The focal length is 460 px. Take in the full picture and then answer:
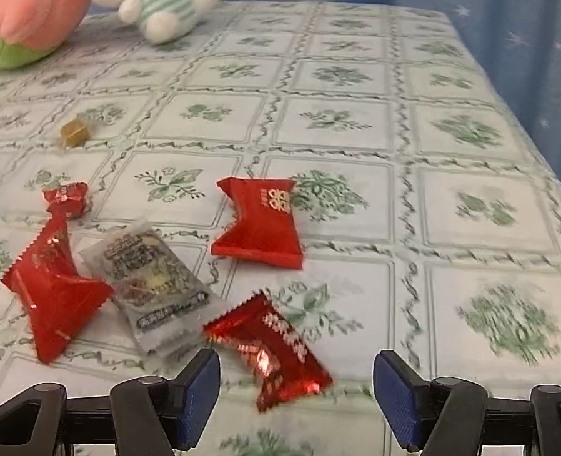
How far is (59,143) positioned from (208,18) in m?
0.318

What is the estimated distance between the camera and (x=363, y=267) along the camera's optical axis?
0.243 metres

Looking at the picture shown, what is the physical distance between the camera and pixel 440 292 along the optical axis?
8.92 inches

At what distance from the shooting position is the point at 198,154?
1.075ft

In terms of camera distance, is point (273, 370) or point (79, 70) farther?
point (79, 70)

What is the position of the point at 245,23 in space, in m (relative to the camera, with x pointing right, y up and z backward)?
(-0.046, 0.261, -0.557)

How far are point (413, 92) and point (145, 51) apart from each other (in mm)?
310

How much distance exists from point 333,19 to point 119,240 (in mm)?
456

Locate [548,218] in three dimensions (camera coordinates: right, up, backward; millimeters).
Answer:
(170, 8, -263)

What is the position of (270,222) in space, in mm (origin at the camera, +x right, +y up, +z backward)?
(-5, 3, -249)

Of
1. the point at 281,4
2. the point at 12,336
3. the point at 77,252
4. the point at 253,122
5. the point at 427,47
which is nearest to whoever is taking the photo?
the point at 12,336

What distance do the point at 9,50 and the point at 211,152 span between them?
0.355 m

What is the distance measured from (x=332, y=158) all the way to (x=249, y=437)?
19.8 cm

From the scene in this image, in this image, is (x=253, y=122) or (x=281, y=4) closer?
(x=253, y=122)

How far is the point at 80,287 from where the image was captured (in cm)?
20.5

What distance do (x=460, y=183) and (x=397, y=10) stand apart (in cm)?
41.4

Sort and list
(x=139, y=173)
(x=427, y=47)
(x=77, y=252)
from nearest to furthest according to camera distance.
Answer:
1. (x=77, y=252)
2. (x=139, y=173)
3. (x=427, y=47)

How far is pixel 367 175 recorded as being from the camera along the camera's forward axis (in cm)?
30.0

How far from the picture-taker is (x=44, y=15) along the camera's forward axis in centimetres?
45.2

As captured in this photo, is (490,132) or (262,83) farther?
(262,83)

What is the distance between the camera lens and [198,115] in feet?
1.202

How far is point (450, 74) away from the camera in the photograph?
414 millimetres

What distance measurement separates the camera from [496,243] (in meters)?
0.250
